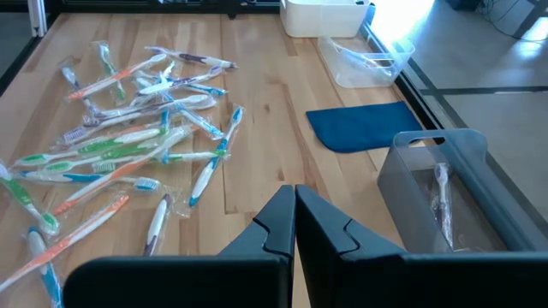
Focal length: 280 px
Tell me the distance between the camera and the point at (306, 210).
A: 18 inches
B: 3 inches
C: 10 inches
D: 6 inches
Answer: B
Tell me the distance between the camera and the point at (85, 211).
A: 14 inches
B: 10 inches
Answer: A
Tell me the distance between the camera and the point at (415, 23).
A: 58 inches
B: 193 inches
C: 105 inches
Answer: C
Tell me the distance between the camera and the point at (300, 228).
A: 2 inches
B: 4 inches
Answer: B
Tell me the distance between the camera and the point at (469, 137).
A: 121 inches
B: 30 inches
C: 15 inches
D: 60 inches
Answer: C
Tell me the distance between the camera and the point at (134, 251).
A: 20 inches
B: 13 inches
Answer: B
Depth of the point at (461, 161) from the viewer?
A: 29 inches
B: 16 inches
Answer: B
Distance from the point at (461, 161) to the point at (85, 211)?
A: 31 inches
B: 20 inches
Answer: B
